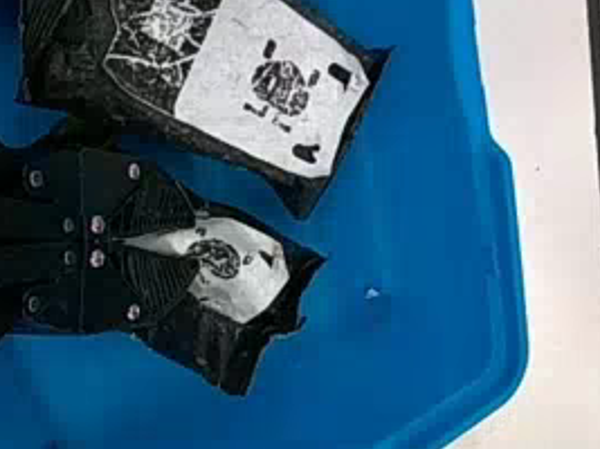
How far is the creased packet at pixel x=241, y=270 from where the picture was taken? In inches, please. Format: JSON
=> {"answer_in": 7.3}
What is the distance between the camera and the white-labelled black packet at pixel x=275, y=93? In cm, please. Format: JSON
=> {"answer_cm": 18.5}
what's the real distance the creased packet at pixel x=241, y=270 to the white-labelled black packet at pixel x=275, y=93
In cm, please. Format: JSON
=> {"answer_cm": 6.8}
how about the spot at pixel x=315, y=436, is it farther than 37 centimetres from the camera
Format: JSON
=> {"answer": false}
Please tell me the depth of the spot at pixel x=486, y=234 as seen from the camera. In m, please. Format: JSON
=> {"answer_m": 0.214}
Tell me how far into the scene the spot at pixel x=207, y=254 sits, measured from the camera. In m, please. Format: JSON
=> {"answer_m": 0.183}
